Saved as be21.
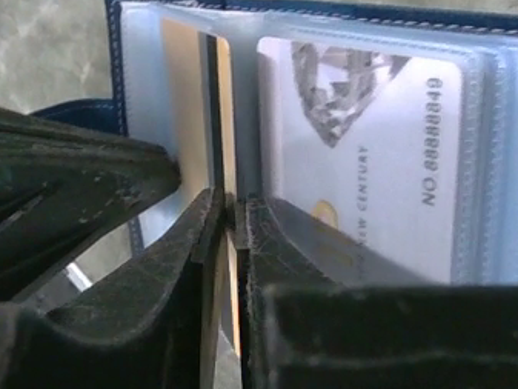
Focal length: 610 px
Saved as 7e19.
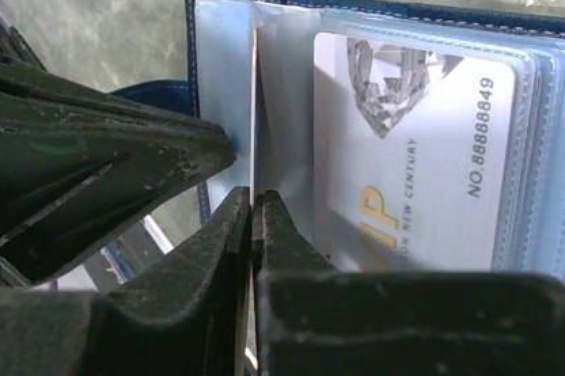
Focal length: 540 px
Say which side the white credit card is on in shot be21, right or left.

right

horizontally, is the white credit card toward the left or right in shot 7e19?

right

